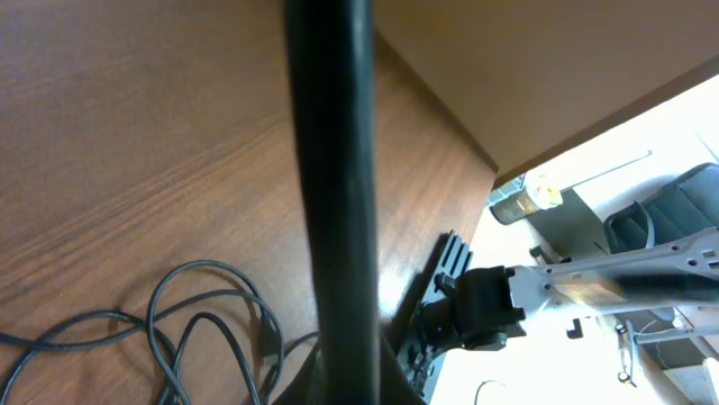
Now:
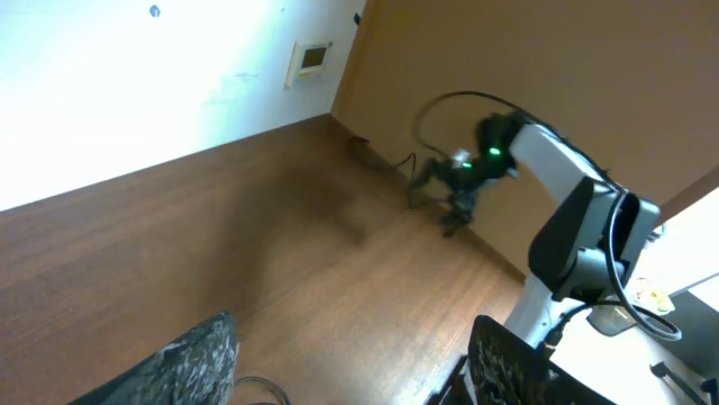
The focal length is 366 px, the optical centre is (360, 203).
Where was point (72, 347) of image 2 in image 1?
out of view
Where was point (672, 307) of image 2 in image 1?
[560, 201]
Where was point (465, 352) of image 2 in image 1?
[445, 231]
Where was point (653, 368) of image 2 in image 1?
[531, 251]
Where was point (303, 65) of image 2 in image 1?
out of view
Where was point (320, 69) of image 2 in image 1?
out of view
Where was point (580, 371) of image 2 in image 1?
[480, 253]
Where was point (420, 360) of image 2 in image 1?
[402, 237]
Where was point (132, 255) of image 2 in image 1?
out of view
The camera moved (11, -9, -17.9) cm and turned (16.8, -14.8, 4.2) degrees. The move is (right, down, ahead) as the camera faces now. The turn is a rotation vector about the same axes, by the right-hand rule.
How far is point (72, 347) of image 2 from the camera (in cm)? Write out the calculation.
Same point in image 1: out of view, so can't triangulate
Depth by eye ≈ 51.6 cm
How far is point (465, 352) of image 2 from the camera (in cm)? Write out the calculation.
Same point in image 1: (445, 231)
Lens distortion: small
Corrected for the turn = (445, 231) rotated by (-16.8, 14.8, -4.2) degrees = (571, 343)
Disparity in x = 571 - 465 = 106 px
Pixels from centre = 571 - 360 = 211 px
Depth = (focal length · move right - pixels from centre · move ahead) / disparity = (366 · 11 - 211 · (-17.9)) / 106 = (4026 - (-3776.9)) / 106 = 7802.9 / 106 = 73.6 cm
